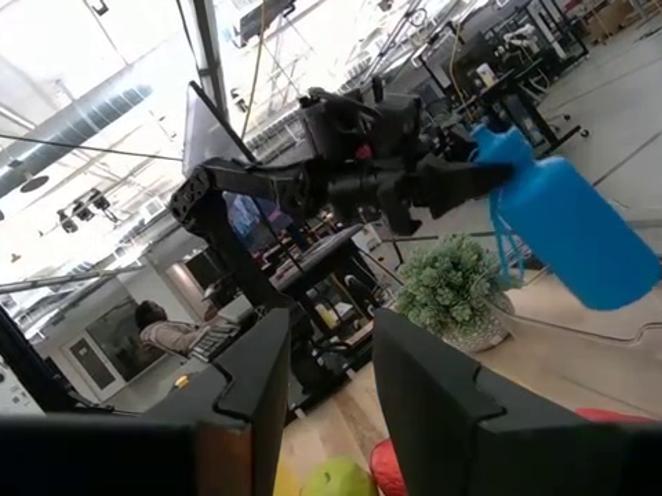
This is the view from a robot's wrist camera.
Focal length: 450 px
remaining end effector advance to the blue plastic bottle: 275 millimetres
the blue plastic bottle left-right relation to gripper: Right
